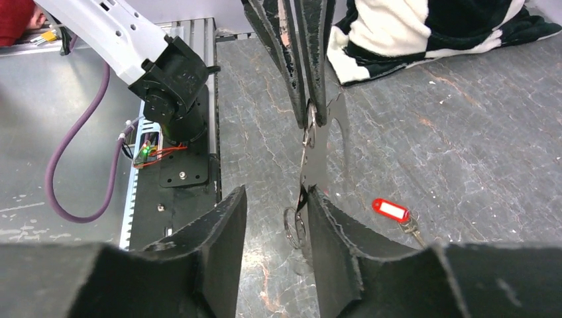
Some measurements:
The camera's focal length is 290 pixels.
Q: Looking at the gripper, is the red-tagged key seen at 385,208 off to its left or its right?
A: Right.
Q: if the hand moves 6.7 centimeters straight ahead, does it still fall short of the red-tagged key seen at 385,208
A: Yes.
